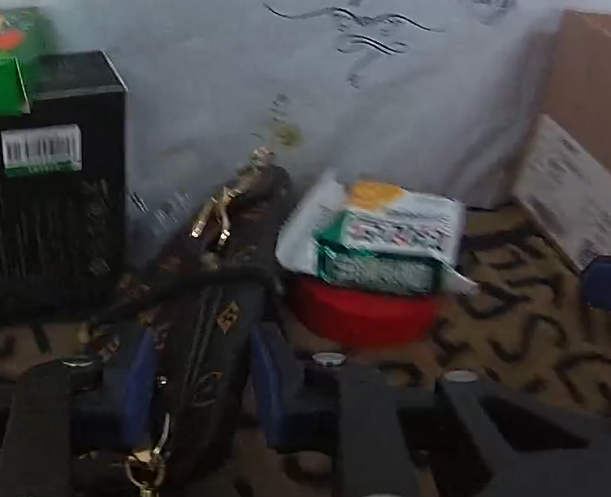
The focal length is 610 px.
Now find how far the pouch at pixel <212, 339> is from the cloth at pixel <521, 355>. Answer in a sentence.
distance from the cloth at pixel <521, 355> to the pouch at pixel <212, 339> is roughly 6.3 inches
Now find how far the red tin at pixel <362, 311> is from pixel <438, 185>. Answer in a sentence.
distance from pixel <438, 185> to the red tin at pixel <362, 311> is roughly 4.8 inches
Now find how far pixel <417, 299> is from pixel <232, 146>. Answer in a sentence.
distance from pixel <232, 146> to pixel <417, 299> is roughly 4.2 inches
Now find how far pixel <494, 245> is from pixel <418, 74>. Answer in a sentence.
distance from pixel <418, 74> to pixel <494, 245> is roughly 3.9 inches
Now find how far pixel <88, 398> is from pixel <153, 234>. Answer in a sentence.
distance from pixel <153, 234> to pixel <88, 398> is roughly 7.8 inches
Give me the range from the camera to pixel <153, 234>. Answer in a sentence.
The camera's distance to pixel <153, 234> comes out to 11.1 inches.
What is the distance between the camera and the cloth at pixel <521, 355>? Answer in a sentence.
Seen from the camera, the cloth at pixel <521, 355> lies at a depth of 10.0 inches.
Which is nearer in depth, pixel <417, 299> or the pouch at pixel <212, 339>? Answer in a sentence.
Checking pixel <417, 299> against the pouch at pixel <212, 339>, the one with less depth is the pouch at pixel <212, 339>.
